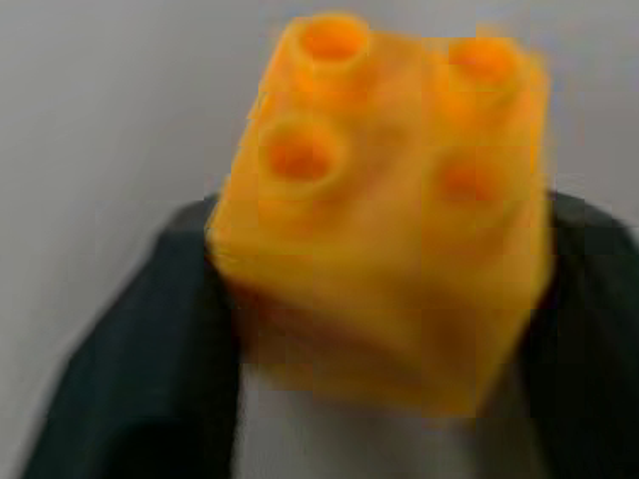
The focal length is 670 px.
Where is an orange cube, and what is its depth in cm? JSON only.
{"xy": [384, 211], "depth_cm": 6.9}
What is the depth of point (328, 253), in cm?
6.7
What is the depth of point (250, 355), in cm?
8.1
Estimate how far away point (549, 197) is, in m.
0.084
